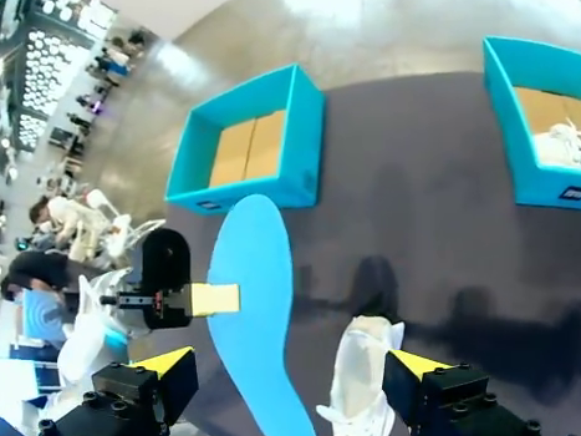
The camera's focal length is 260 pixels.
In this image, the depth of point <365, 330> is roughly 13 inches.
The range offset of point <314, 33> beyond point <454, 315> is 65 inches.
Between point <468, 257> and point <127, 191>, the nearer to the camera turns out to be point <468, 257>.
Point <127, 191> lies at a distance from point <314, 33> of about 116 inches.
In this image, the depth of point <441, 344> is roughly 14 inches.
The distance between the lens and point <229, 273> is 8 inches.
